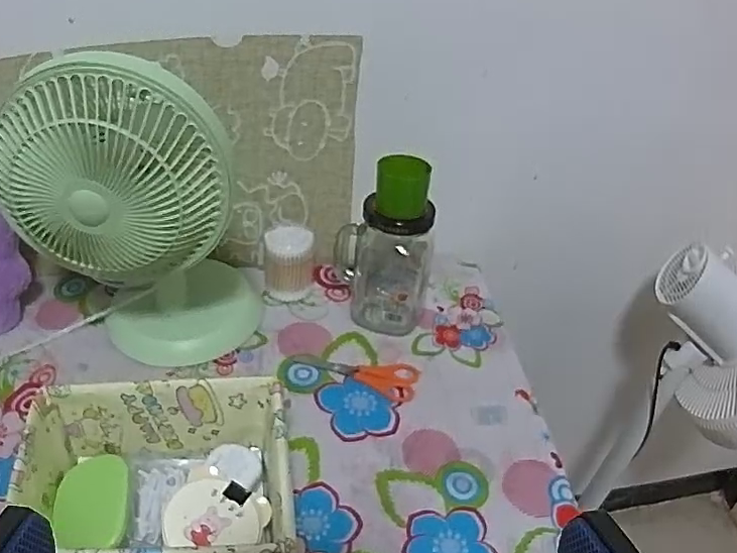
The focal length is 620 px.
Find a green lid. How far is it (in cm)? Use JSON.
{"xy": [403, 187], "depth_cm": 56.0}
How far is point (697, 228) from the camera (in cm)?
77.8
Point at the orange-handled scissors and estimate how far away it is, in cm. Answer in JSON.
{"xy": [374, 376], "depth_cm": 62.0}
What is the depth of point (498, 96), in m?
0.645
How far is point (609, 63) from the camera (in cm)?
61.7
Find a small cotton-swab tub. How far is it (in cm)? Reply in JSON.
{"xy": [289, 260], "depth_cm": 67.3}
